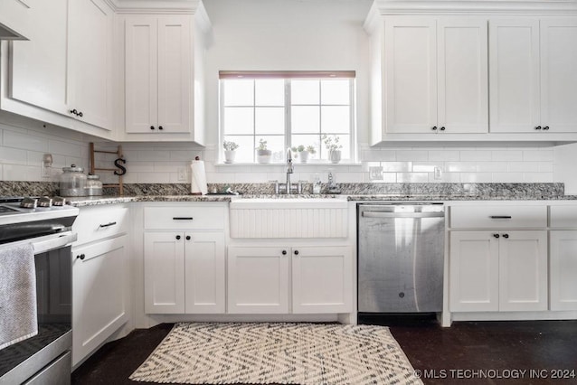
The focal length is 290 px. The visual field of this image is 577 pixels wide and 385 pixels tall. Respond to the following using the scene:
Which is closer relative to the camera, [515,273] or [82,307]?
[82,307]

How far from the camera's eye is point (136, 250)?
6.62 ft

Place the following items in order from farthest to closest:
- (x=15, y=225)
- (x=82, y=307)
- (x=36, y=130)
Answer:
(x=36, y=130) > (x=82, y=307) > (x=15, y=225)

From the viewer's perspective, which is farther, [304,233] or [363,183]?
[363,183]

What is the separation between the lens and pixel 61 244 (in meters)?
1.20

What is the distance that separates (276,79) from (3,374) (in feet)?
8.44

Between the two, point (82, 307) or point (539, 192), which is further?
point (539, 192)

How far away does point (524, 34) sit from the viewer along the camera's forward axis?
7.60 ft

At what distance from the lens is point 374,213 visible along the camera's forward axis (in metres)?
2.03

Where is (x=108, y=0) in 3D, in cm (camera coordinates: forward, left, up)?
(215, 134, 143)

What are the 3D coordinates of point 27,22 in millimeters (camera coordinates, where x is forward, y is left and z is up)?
(1403, 1264, 826)

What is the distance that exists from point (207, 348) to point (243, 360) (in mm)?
267

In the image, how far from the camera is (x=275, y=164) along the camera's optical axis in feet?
8.66

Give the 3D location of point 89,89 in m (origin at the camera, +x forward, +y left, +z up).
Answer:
(1.98, 1.36, 0.71)

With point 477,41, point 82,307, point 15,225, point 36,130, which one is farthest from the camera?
point 477,41

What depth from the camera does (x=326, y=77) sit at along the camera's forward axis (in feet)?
8.91

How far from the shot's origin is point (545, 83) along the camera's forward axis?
7.61ft

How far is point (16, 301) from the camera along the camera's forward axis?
0.98 metres

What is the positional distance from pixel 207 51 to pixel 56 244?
2138 mm

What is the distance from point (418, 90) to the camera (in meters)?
2.32

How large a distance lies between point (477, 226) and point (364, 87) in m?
1.51

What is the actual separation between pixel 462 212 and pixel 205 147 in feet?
7.05

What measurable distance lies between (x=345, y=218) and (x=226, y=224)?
2.74 ft
